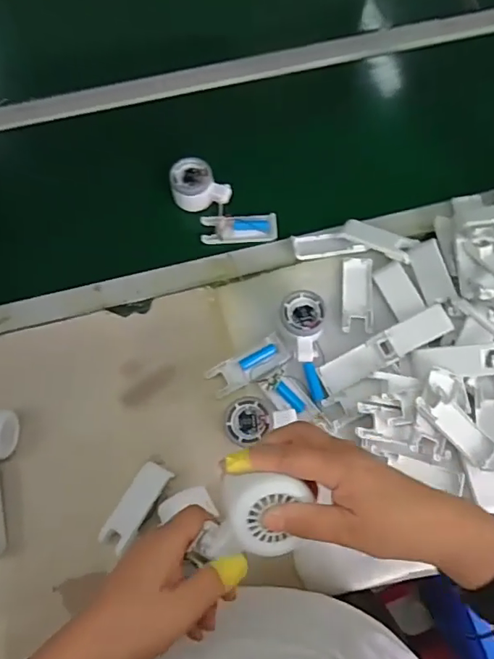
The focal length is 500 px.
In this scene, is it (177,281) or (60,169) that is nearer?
(177,281)

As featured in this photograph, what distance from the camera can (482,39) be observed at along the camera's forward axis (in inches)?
30.80

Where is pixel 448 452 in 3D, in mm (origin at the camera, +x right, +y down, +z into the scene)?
(236, 145, 582)

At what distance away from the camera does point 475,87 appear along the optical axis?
0.83 metres

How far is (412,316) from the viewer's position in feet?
2.07

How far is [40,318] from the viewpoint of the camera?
0.67m

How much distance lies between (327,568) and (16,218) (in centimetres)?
108.4

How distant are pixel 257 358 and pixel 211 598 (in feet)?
1.12

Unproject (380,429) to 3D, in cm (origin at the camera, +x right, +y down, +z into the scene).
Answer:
(15.4, 11.6, 57.4)

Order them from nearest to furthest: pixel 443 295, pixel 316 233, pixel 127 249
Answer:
pixel 443 295
pixel 316 233
pixel 127 249

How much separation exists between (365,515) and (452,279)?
400 mm

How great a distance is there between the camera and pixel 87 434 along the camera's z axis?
61.0 centimetres

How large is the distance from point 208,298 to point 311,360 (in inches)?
6.29

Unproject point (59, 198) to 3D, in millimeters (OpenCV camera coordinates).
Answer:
(-482, -336, 1279)

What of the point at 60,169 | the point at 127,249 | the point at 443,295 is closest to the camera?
the point at 443,295

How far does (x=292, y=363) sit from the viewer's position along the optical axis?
62.0 centimetres

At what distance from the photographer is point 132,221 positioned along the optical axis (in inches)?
53.53

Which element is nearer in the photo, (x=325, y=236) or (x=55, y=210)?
(x=325, y=236)

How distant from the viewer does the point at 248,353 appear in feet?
2.08

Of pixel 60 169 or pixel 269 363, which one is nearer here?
pixel 269 363

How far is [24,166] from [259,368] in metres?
0.91

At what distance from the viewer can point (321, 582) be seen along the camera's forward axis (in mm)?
549

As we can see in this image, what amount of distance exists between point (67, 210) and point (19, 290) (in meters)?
0.24
